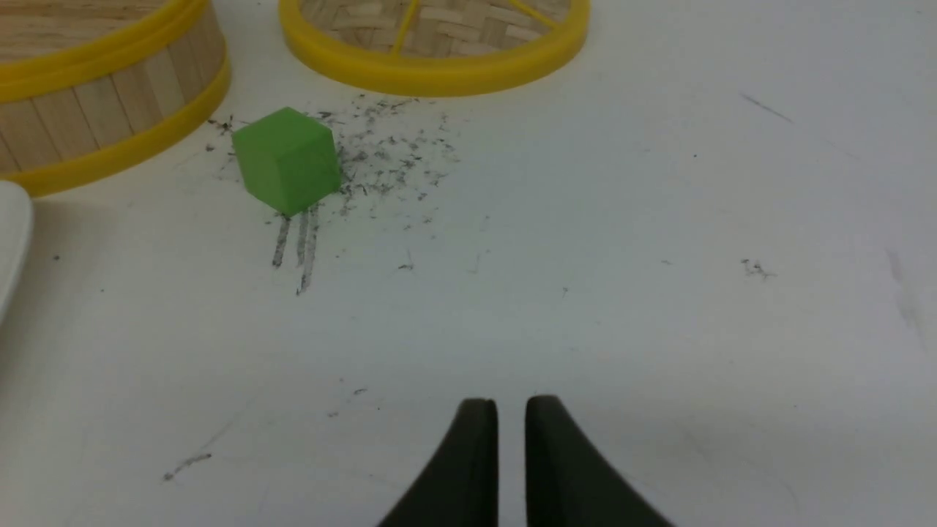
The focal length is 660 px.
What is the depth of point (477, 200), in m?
0.342
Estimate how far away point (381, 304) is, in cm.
28.8
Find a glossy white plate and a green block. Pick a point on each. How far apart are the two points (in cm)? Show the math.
Glossy white plate: at (15, 198), depth ≈ 29.2 cm
Green block: at (284, 145), depth ≈ 31.3 cm
Difference across the image ≈ 11.5 cm
Depth difference = 31.3 − 29.2 = 2.1 cm
Total distance = √(difference across the image² + depth difference²) = √(11.5² + 2.1²) = 11.7 cm
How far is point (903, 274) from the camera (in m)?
0.305
